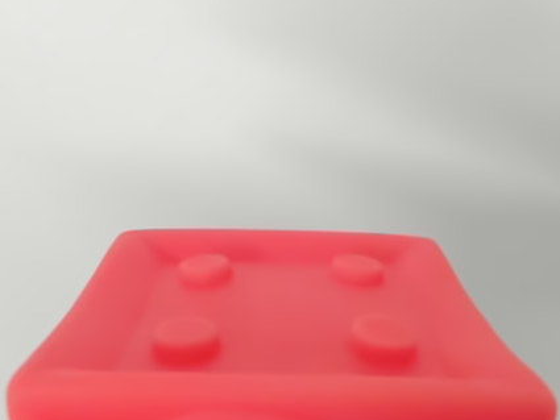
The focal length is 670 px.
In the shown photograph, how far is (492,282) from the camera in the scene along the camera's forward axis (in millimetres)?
249

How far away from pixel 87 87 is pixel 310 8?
3.16 inches

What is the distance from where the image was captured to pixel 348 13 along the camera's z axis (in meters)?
0.23

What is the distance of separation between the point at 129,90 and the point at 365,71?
81mm

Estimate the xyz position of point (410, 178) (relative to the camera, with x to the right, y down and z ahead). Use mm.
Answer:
(47, -11, 240)

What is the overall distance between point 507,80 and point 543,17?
0.074ft

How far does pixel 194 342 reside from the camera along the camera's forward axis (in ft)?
0.24

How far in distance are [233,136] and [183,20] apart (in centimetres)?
4.2

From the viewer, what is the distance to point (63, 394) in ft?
0.22

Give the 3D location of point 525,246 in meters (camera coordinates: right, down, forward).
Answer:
(0.090, 0.014, 0.246)

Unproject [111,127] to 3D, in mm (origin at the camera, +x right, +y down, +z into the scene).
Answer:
(-59, -29, 236)

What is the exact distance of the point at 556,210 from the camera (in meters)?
0.24

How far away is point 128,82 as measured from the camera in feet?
0.76

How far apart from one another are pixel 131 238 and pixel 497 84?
0.552ft

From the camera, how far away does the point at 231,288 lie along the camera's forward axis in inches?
3.54

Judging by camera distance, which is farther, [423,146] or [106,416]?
[423,146]

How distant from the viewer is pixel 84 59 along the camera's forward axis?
0.755 ft

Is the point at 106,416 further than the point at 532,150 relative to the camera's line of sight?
No

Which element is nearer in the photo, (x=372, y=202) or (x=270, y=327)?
(x=270, y=327)

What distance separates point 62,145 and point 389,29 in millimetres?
120

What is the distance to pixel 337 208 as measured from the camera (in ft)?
0.80
